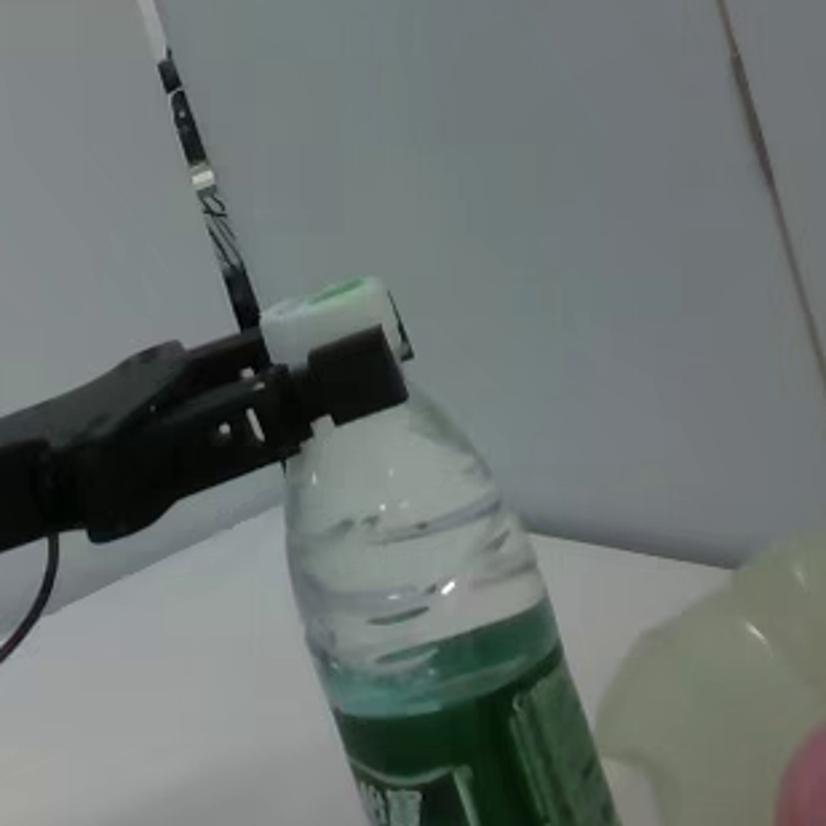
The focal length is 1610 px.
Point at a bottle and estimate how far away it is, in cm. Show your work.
Position in the image: (426, 613)
Edge pixels: (332, 712), (556, 640)
Size in pixels = √((556 − 332)² + (712 − 640)²) = 235 px
Physical size ≈ 5.5 cm
Distance from the camera = focal length × physical size / size in pixels = 1610 × 5.5 / 235 = 37.7 cm
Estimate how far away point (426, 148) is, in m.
0.756
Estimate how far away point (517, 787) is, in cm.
36.4
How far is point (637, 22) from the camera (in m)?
0.610
